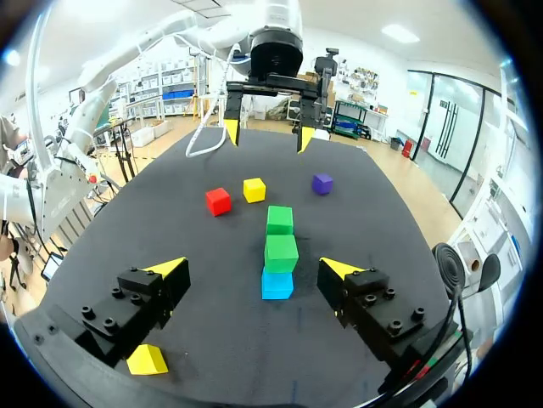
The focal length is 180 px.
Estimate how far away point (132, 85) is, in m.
2.474
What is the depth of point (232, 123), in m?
0.228
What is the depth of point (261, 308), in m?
0.171
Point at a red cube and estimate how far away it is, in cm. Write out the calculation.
Location: (217, 199)
Opposite edges: (214, 189), (222, 213)
Span in the image = √((222 − 214)² + (213 − 189)²) = 25 px
Actual span ≈ 4.0 cm
Depth = focal length × actual span / span in the image = 180 × 4.0 / 25 = 28.8 cm
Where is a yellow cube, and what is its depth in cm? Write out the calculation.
Location: (253, 186)
Opposite edges: (254, 178), (254, 201)
Span in the image = 201 − 178 = 23 px
Actual span ≈ 4.0 cm
Depth = focal length × actual span / span in the image = 180 × 4.0 / 23 = 31.3 cm
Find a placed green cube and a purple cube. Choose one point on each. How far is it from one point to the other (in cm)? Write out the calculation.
Placed green cube: pixel (280, 251), depth ≈ 16.9 cm
Purple cube: pixel (323, 183), depth ≈ 33.5 cm
Difference across the image ≈ 13.2 cm
Depth difference = 33.5 − 16.9 = 16.6 cm
Straight-line distance = √(difference across the image² + depth difference²) = √(13.2² + 16.6²) = 21.2 cm
